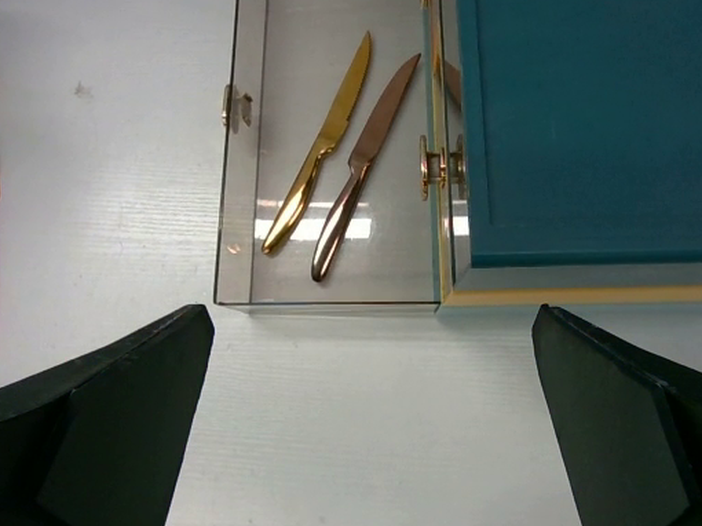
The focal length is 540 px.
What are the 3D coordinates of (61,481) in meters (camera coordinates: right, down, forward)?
(-0.043, 0.032, 0.083)

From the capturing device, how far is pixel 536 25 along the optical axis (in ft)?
0.718

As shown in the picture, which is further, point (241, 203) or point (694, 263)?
point (241, 203)

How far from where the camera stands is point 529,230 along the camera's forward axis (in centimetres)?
20.2

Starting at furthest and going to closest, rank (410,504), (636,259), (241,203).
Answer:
1. (241,203)
2. (410,504)
3. (636,259)

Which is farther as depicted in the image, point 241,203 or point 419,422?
point 241,203

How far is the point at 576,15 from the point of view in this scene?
0.218m

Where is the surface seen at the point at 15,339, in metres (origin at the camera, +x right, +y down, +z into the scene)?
(-0.276, 0.063, 0.454)

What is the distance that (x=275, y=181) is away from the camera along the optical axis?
0.460m

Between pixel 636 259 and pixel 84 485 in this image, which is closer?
pixel 84 485

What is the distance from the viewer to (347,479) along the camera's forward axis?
1.353 ft

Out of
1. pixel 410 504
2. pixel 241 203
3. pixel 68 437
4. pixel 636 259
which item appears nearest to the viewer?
pixel 68 437

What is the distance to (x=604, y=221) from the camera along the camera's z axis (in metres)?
0.200

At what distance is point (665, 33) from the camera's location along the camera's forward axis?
0.698ft

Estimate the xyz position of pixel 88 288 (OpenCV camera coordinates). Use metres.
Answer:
(-0.218, 0.021, 0.457)

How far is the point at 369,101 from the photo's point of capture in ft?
1.527

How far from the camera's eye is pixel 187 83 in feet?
1.587

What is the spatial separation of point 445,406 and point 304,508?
12.9cm

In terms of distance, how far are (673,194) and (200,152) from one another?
14.86 inches

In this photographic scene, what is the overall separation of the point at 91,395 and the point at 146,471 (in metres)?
0.030

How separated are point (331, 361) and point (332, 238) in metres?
0.098

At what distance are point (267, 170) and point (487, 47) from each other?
0.903 feet

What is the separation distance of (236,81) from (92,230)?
17.6 cm
